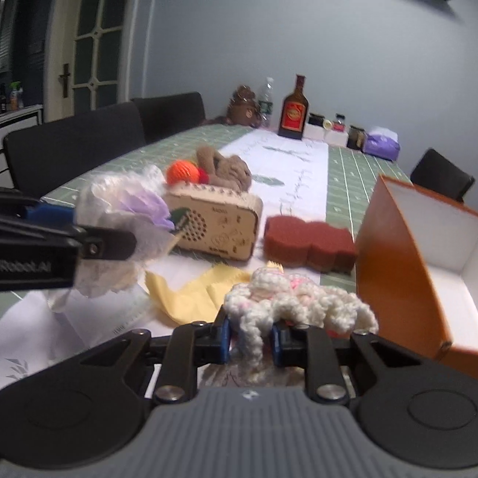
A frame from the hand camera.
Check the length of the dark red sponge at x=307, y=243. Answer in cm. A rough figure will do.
approx. 11 cm
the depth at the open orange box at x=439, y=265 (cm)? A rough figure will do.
approx. 38 cm
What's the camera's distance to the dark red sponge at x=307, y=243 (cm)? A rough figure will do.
approx. 32 cm
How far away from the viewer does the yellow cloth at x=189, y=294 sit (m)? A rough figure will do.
approx. 0.27 m
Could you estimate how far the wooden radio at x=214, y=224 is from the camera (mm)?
approx. 303 mm
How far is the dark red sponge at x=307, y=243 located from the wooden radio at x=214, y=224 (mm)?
approx. 110 mm
